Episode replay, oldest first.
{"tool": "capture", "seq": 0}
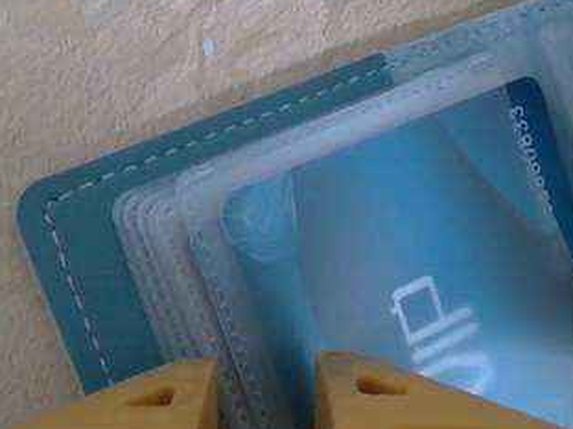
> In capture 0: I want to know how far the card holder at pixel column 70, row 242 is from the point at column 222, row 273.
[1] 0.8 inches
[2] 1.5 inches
[1] 0.8 inches
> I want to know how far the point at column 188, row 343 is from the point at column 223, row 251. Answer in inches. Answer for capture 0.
0.5 inches.
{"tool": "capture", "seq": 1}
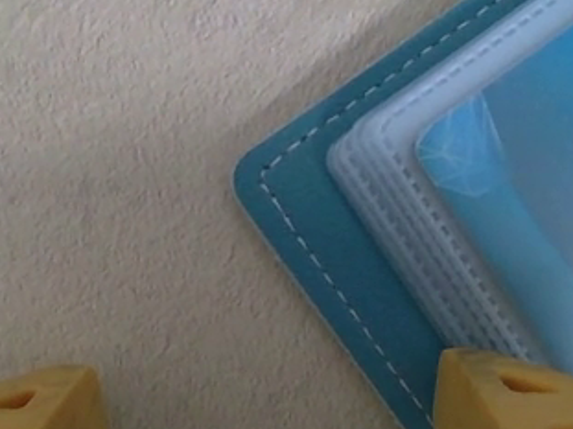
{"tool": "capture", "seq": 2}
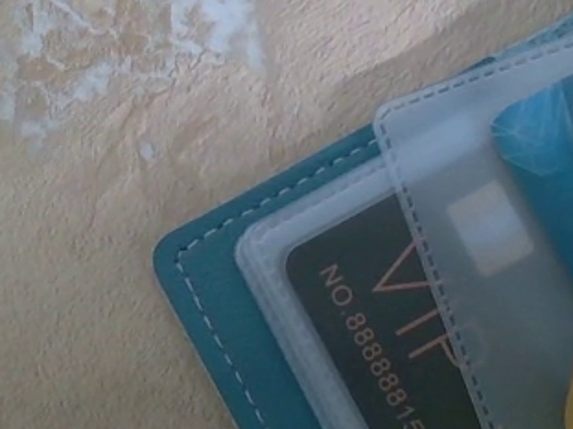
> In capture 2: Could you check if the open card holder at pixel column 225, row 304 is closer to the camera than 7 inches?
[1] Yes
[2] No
[1] Yes
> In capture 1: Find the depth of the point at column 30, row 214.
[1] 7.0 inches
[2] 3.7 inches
[2] 3.7 inches
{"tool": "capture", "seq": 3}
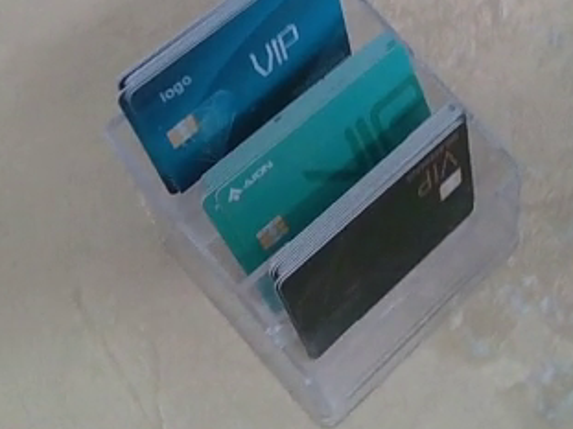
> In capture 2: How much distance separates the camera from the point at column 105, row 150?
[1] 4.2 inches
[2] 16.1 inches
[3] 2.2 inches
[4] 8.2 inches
[1] 4.2 inches
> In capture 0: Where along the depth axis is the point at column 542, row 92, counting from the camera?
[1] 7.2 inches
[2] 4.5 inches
[2] 4.5 inches
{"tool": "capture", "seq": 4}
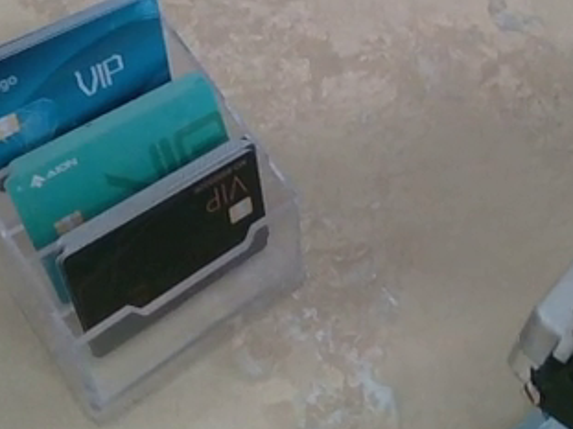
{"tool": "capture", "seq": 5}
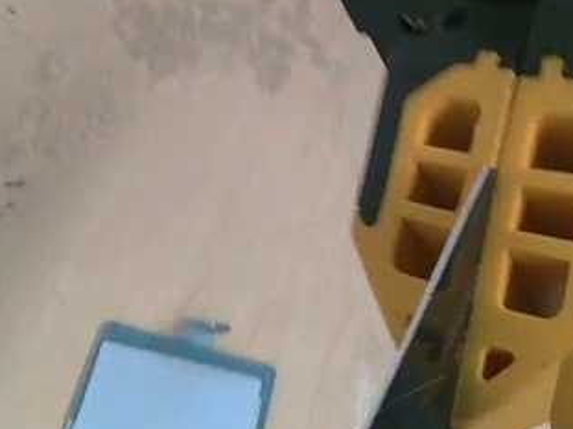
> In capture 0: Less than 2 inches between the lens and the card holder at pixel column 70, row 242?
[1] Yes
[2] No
[2] No
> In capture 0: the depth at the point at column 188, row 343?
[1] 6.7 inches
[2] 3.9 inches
[2] 3.9 inches
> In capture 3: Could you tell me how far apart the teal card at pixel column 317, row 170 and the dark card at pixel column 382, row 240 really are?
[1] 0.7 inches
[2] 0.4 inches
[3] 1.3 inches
[3] 1.3 inches
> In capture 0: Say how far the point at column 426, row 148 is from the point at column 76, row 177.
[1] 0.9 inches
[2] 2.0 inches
[2] 2.0 inches
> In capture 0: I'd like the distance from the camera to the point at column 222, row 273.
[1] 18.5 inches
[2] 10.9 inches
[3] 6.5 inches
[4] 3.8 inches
[4] 3.8 inches
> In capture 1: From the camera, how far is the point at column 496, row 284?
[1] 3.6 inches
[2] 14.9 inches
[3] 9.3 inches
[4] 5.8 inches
[1] 3.6 inches
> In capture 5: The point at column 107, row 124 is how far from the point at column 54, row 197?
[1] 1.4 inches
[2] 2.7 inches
[2] 2.7 inches
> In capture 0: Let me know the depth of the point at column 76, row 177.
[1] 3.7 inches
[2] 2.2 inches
[1] 3.7 inches
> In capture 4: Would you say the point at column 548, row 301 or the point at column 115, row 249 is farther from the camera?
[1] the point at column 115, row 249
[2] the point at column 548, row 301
[1] the point at column 115, row 249
